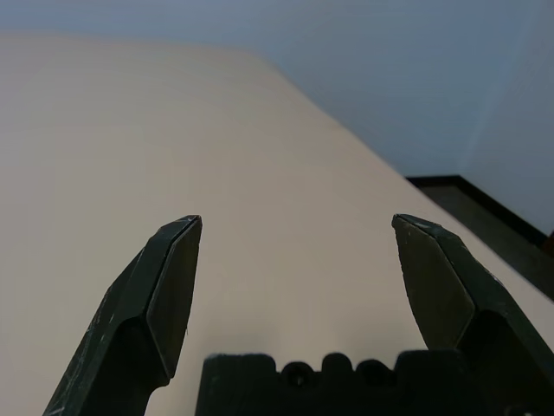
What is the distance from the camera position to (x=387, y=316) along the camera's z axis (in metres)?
0.197

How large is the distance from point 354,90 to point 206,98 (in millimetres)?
778

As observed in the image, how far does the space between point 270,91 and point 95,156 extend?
336 millimetres

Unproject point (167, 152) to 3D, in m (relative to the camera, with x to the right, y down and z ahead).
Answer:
(-0.107, -0.056, 0.350)

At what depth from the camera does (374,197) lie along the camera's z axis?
31.4 centimetres

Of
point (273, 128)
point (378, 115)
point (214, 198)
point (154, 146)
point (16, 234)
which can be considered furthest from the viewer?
point (378, 115)

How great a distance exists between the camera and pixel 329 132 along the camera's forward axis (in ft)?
1.470

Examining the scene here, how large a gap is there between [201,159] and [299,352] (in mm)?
229

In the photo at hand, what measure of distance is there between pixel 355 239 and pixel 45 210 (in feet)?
0.758

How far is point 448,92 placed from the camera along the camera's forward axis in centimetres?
131.2

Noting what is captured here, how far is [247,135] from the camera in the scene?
1.348ft

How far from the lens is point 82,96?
47.4 cm

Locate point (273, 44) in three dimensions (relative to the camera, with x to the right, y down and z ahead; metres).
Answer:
(0.006, -0.453, 0.948)

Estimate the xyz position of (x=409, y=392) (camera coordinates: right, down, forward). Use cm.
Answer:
(2.3, 3.1, 5.6)

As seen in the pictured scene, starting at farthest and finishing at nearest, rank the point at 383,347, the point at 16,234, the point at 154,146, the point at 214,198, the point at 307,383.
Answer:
the point at 154,146, the point at 214,198, the point at 16,234, the point at 383,347, the point at 307,383

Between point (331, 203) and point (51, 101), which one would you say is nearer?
point (331, 203)

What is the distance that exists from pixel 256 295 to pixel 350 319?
0.181 feet

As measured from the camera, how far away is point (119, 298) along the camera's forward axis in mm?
78

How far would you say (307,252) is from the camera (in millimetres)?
239

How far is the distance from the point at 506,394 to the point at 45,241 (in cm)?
25.0

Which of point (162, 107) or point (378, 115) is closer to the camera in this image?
point (162, 107)

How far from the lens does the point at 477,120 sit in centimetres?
145.3
